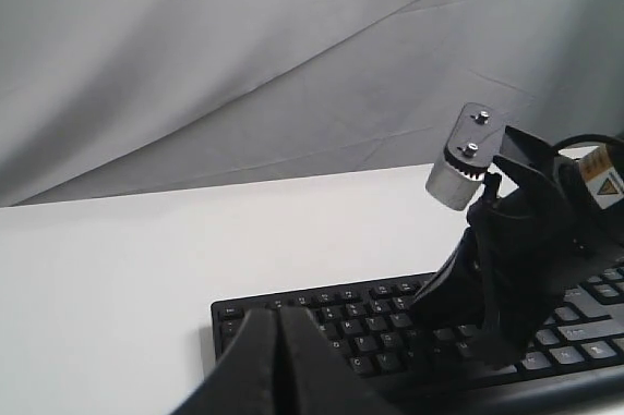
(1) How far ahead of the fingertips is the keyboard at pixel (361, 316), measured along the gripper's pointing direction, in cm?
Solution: Approx. 24.1 cm.
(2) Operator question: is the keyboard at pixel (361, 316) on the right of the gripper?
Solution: yes
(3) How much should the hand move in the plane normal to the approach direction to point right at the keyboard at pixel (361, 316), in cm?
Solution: 6.3 cm right, 12.6 cm down.
